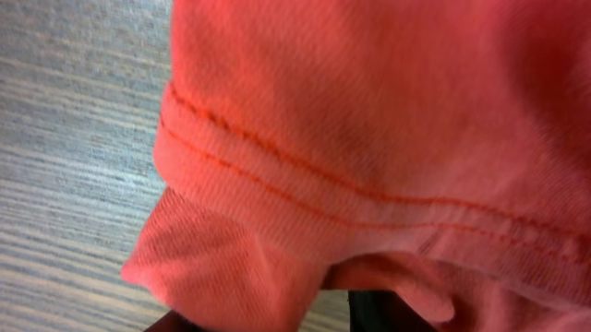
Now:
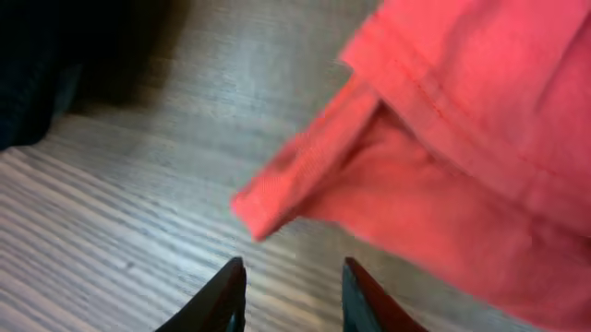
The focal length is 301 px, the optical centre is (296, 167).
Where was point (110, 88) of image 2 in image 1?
out of view
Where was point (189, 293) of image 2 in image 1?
[12, 300]
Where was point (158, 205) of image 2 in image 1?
out of view
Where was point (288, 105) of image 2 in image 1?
[51, 62]
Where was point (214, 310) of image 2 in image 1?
on the gripper
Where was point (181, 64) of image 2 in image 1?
out of view
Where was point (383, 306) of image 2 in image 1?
on the gripper
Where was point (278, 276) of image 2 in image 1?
[111, 277]
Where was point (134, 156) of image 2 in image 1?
out of view
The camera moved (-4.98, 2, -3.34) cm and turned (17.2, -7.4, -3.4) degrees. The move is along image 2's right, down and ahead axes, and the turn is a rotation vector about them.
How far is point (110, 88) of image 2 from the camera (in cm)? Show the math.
Same point in image 1: out of view, so can't triangulate
Depth: about 14.2 cm
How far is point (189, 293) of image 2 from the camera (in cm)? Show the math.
Same point in image 1: (12, 300)
Lens distortion: small
Without the rotation = (12, 300) rotated by (-17.2, 7.4, 3.4) degrees = (26, 384)
Disparity in x = 26 - 189 = -163 px
Pixels from centre = 26 - 296 = -270 px
Depth = (focal length * move right - pixels from centre * move ahead) / disparity = (301 * (-4.98) - (-270) * (-3.34)) / (-163) = (-1498.98 - 901.8) / (-163) = -2400.78 / (-163) = 14.7 cm
